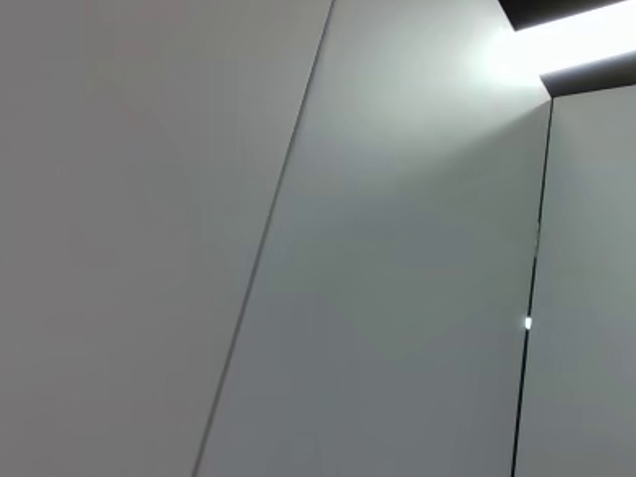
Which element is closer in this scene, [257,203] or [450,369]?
[257,203]

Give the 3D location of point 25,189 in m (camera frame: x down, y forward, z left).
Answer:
(-0.022, 0.455, 0.130)

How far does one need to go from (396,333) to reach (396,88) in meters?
0.20

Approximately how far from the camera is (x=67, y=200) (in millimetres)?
475

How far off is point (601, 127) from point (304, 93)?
519 millimetres

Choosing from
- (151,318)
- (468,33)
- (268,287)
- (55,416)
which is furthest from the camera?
(468,33)

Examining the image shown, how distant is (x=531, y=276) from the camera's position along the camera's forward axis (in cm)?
99.8

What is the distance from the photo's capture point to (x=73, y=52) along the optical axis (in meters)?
0.49

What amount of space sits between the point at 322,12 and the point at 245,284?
0.22 meters

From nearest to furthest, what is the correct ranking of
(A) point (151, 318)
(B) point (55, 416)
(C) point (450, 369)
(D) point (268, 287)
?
1. (B) point (55, 416)
2. (A) point (151, 318)
3. (D) point (268, 287)
4. (C) point (450, 369)

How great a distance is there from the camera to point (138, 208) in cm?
51.5

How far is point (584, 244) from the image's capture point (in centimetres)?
99.3

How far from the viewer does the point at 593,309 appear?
3.080 ft

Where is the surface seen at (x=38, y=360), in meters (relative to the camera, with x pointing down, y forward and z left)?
(0.054, 0.449, 0.123)

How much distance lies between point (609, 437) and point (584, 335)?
113 mm

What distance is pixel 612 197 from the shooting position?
100.6 centimetres

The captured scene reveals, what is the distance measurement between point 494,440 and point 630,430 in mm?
118

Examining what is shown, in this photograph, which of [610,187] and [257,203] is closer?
[257,203]

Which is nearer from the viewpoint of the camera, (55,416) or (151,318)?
(55,416)

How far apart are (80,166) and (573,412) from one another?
56.2cm

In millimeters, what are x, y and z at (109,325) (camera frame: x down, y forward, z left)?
(42, 488, 100)

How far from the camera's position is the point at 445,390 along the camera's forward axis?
788 millimetres

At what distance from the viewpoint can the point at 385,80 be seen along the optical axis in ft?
2.53
